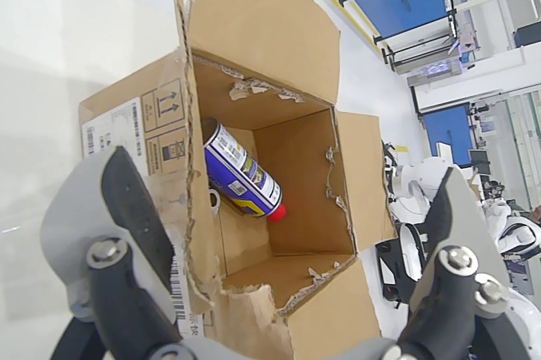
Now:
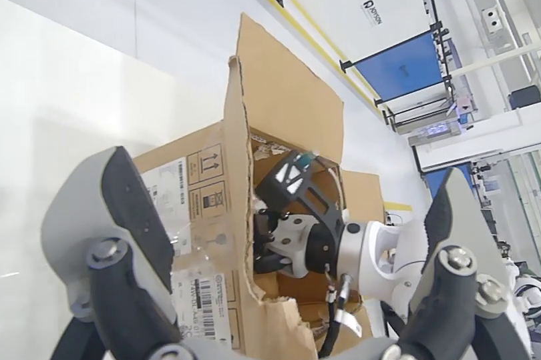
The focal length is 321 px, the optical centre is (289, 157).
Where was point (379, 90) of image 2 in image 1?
[378, 26]
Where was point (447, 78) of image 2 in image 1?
[451, 13]
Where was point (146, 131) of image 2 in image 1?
[97, 67]
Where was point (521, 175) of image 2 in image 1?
[518, 115]
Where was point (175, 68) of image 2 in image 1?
[153, 0]
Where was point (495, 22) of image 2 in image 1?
out of view
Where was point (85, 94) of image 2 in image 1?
[13, 20]
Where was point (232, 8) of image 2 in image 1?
out of view
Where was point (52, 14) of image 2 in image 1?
out of view
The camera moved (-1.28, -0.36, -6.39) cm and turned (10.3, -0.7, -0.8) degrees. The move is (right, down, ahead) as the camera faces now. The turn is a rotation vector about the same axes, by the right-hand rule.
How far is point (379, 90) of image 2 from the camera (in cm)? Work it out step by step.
Match in image 1: (378, 26)
Lens distortion: small
Without the rotation = (378, 26) rotated by (-10.3, 0.7, 0.8) degrees = (379, 90)
Shift in x = 379 - 379 = 0 px, too small to triangulate
Estimated depth ~ 453.4 cm
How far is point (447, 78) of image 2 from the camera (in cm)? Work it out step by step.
Match in image 1: (451, 13)
Lens distortion: small
Without the rotation = (451, 13) rotated by (-10.3, 0.7, 0.8) degrees = (448, 79)
Shift in x = 448 - 447 = 1 px, too small to triangulate
Estimated depth ~ 422.4 cm
